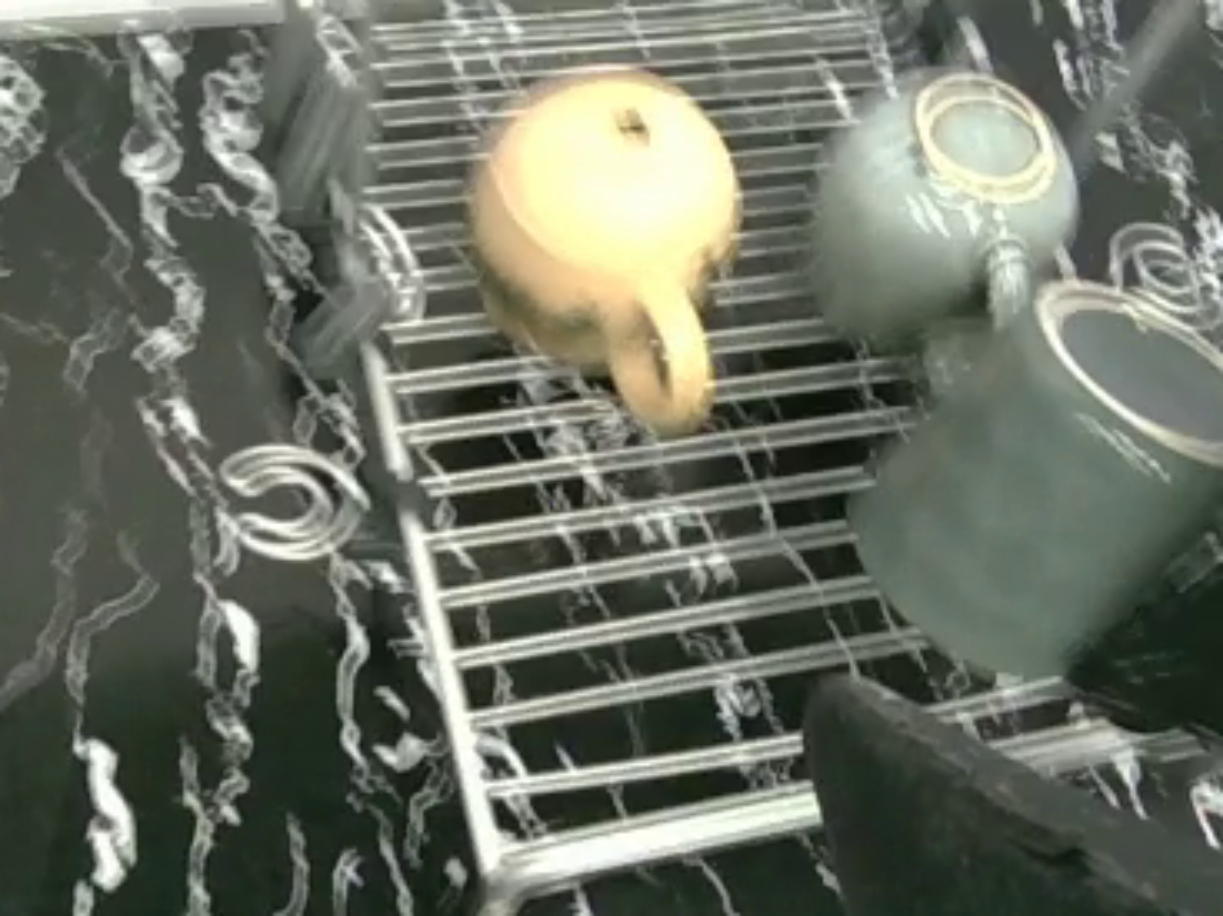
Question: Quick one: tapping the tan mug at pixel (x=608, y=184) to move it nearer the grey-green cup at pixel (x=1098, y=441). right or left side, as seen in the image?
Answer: Left

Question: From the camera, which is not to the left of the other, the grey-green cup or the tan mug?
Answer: The grey-green cup

